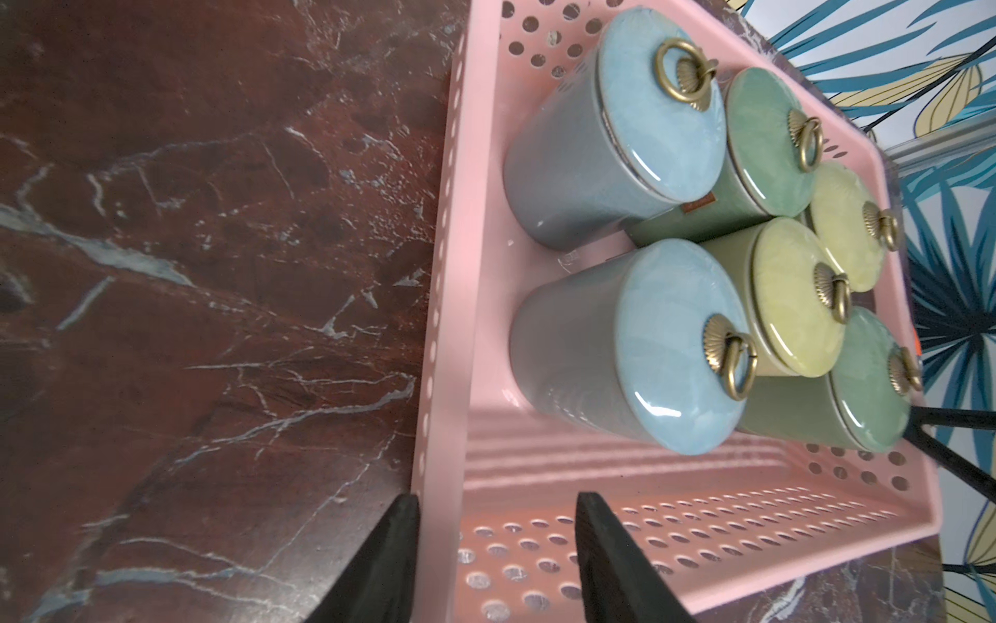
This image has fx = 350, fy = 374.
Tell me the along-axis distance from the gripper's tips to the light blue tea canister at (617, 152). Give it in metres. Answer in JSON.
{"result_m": 0.087}
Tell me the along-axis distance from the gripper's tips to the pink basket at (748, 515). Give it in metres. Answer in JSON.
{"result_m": 0.070}
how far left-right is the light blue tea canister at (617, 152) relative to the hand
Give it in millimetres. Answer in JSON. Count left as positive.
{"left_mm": -48}
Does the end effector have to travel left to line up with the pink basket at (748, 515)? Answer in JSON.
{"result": false}
